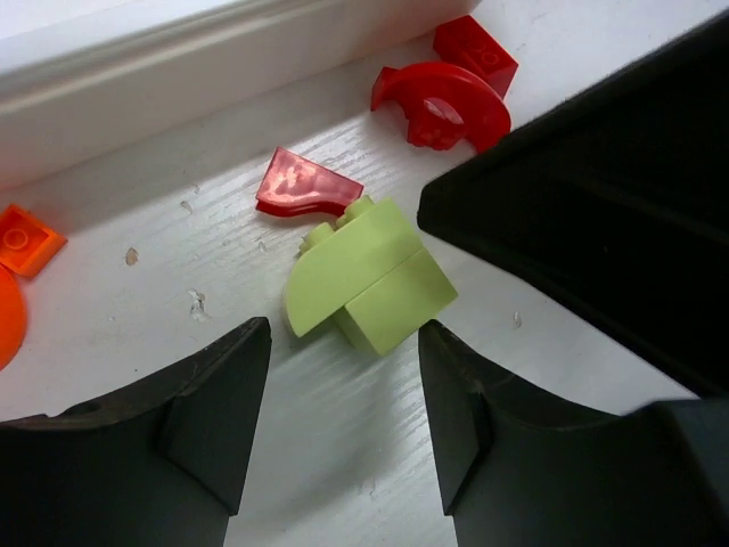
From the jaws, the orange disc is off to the left as seen in the photo.
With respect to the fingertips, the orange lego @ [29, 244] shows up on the left side of the frame.
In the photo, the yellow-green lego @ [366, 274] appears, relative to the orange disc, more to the right.
